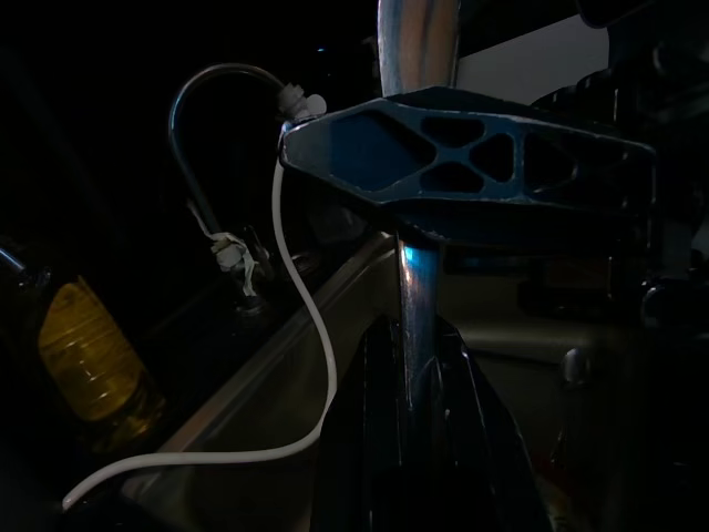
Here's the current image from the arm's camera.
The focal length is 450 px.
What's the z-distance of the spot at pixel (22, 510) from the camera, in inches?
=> Along the camera's viewing axis, the spot at pixel (22, 510) is 13.0 in out.
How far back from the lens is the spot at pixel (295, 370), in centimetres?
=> The spot at pixel (295, 370) sits 54.3 cm from the camera.
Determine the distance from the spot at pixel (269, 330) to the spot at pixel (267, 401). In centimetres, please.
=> distance from the spot at pixel (269, 330) to the spot at pixel (267, 401) is roughly 8.8 cm
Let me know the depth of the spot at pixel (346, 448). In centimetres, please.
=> The camera sees the spot at pixel (346, 448) at a depth of 6.9 cm.
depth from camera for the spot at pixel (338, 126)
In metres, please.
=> The distance between the lens and the spot at pixel (338, 126) is 0.076 m.
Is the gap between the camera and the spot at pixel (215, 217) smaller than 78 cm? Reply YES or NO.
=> YES
